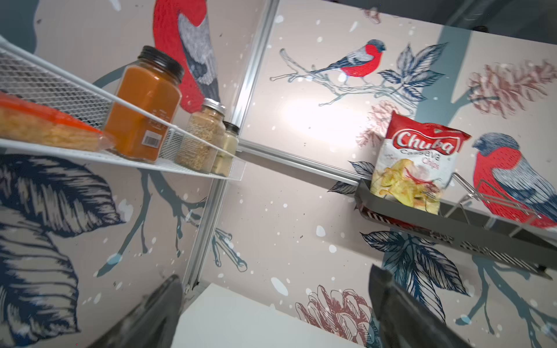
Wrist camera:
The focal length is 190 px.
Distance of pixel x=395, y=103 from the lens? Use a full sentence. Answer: Relative to the camera, pixel x=395, y=103 sits at a depth of 60.7cm.
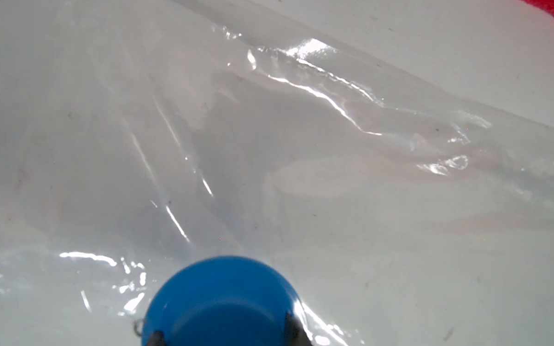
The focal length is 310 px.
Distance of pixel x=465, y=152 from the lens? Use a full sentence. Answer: Relative to the camera, pixel x=465, y=152 sits at a depth of 18.7cm.
